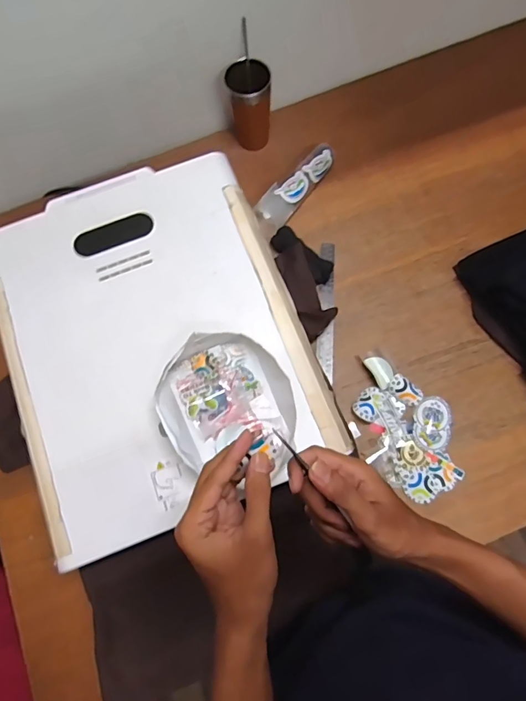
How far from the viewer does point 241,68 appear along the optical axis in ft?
2.560

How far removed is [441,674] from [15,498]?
0.676 metres

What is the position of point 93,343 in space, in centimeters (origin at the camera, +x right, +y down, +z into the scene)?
(-24.1, -1.1, 62.5)

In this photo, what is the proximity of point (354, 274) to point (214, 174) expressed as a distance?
302 millimetres

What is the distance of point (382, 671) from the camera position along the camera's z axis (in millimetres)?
364

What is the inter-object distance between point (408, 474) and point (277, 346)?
1.036ft

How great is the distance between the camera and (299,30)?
93.5cm

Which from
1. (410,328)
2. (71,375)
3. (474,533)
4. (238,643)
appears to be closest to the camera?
(238,643)

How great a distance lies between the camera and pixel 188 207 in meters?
0.660

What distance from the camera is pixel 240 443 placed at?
1.190 ft

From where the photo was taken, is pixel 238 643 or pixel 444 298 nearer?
pixel 238 643

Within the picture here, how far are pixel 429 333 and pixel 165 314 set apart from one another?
454 millimetres

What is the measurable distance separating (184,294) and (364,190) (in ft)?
1.476

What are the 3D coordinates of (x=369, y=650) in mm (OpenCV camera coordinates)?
(94, 266, 390)

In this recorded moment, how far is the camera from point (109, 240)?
0.660 meters

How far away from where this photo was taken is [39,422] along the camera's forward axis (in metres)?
0.593

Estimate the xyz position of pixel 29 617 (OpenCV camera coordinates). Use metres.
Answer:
(-0.359, 0.410, 0.675)

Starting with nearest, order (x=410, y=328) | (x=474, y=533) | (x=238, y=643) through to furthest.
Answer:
(x=238, y=643) < (x=474, y=533) < (x=410, y=328)

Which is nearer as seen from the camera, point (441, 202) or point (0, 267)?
point (0, 267)

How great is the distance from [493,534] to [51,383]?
0.692m

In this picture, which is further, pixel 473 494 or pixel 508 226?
pixel 508 226

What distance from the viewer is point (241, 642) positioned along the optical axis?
33.3cm

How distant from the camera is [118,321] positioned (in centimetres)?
63.1
